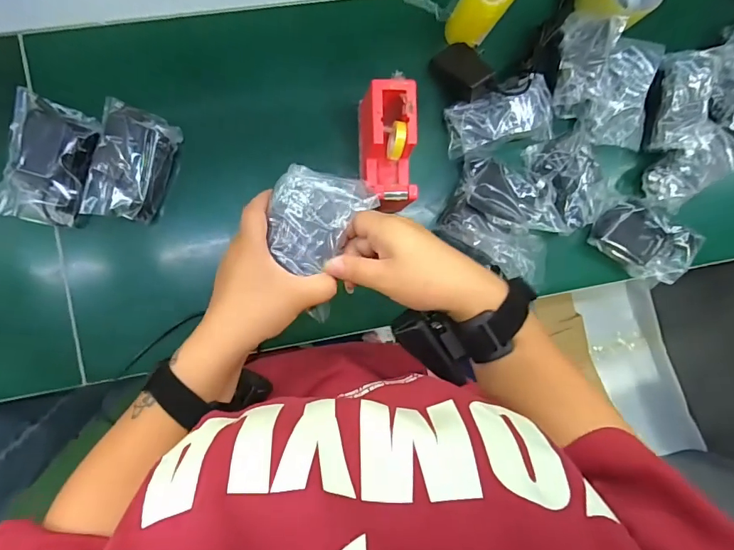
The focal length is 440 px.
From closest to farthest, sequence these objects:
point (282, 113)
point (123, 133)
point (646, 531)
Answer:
point (646, 531)
point (123, 133)
point (282, 113)

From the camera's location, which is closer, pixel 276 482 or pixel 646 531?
pixel 276 482

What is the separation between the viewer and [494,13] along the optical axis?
48.5 centimetres

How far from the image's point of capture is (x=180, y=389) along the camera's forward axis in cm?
29.8

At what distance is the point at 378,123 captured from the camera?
18.12 inches

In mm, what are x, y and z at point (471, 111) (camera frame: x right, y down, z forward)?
(122, -193, 530)

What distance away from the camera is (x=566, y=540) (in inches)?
7.54

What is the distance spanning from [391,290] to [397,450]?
0.408 ft

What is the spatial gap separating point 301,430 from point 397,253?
14.2cm

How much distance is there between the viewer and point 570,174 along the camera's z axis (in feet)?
1.79

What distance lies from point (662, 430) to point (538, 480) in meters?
1.07

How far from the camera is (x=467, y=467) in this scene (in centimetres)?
21.2

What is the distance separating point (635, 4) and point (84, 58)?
2.219 feet

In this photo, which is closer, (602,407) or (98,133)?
(602,407)

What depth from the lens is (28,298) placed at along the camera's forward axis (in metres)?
0.59

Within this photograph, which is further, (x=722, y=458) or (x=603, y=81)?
(x=722, y=458)

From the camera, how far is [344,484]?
8.06 inches

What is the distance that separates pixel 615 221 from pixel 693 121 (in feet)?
0.49

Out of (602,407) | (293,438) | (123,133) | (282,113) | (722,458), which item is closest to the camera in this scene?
(293,438)

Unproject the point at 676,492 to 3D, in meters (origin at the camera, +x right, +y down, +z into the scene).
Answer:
(0.173, 0.123, 0.260)

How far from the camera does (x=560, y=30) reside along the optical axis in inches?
22.00

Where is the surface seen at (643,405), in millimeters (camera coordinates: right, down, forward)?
(641, 305, 1075)
